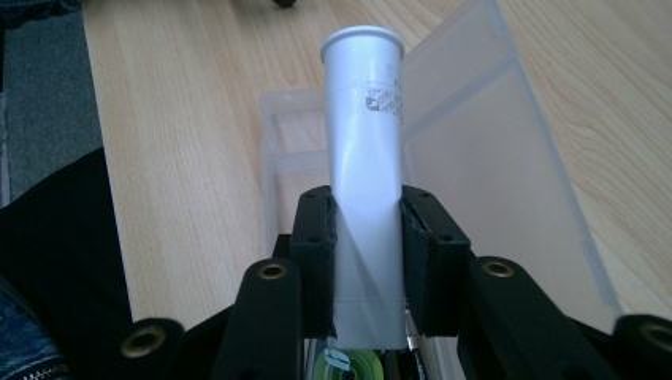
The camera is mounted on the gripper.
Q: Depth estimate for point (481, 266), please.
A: around 2.8 in
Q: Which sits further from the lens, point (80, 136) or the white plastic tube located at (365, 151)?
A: point (80, 136)
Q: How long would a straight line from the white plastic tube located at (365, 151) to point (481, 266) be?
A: around 1.6 in
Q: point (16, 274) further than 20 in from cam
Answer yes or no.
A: no
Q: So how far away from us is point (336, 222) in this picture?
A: around 3.7 in
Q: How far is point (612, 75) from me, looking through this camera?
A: around 8.8 in
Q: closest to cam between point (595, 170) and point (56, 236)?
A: point (595, 170)
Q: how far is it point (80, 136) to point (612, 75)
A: around 45.6 in
